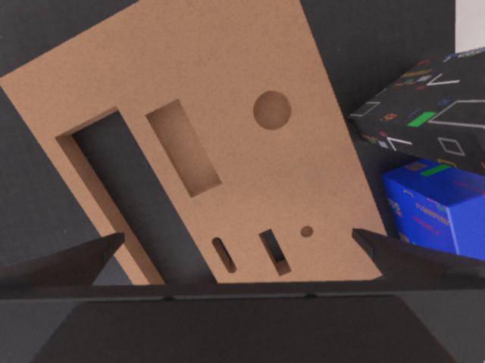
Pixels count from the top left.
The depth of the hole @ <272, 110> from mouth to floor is 0.008 meters.
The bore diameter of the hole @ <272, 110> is 0.023 meters.
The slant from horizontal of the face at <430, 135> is 90°.
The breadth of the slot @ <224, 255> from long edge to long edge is 0.007 meters.
